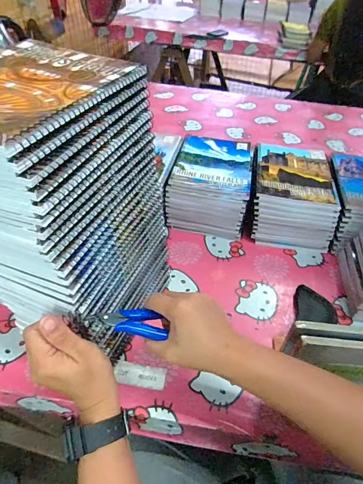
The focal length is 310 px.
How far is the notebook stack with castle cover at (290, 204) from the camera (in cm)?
67.4
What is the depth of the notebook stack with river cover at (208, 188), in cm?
68.3
